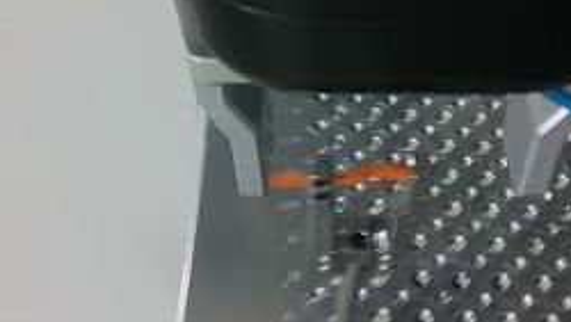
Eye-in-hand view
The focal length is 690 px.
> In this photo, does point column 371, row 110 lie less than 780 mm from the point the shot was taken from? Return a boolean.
True
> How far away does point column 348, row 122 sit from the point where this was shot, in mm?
387 mm
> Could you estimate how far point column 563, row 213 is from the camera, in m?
0.354 m
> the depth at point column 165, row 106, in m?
0.402 m
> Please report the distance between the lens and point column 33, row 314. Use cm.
33.5 cm
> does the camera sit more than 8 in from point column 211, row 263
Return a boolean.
True
